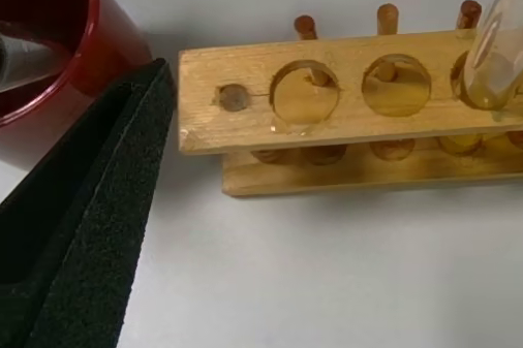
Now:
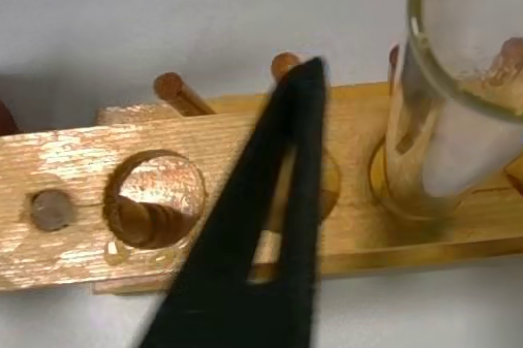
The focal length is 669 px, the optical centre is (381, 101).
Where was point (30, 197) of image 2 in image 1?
[219, 89]
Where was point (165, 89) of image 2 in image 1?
[302, 26]
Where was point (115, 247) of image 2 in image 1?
[277, 123]
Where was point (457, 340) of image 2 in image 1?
[496, 238]
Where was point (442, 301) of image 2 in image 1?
[485, 209]
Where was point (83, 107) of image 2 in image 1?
hidden
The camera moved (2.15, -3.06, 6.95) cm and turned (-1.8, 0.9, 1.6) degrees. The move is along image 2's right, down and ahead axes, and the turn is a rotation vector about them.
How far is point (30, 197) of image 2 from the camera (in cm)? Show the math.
Match in image 1: (219, 89)
Lens distortion: small
With the camera's turn undone = (219, 89) rotated by (1.8, -0.9, -1.6) degrees = (207, 73)
Shift in x = 207 − 30 = 177 px
Pixels from centre = 207 − 381 = -174 px
Depth = (focal length × move right − pixels from centre × move ahead) / shift = (669 × 2.15 − (-174) × 6.95) / 177 = (1438.35 − (-1209.3)) / 177 = 2647.65 / 177 = 15.0 cm
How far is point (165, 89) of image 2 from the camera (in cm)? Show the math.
Match in image 1: (302, 26)
Lens distortion: small
With the camera's turn undone = (302, 26) rotated by (1.8, -0.9, -1.6) degrees = (289, 7)
Shift in x = 289 − 165 = 124 px
Pixels from centre = 289 − 381 = -92 px
Depth = (focal length × move right − pixels from centre × move ahead) / shift = (669 × 2.15 − (-92) × 6.95) / 124 = (1438.35 − (-639.4)) / 124 = 2077.75 / 124 = 16.8 cm
